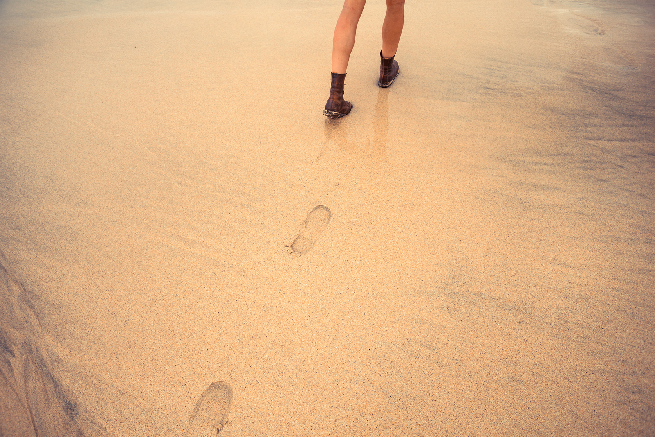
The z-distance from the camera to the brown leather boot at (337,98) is 65 inches.
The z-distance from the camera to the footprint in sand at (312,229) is 53 inches.
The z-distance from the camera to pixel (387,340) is 44 inches.
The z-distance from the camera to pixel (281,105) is 72 inches.
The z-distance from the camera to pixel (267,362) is 43 inches.
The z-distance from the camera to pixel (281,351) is 43 inches.
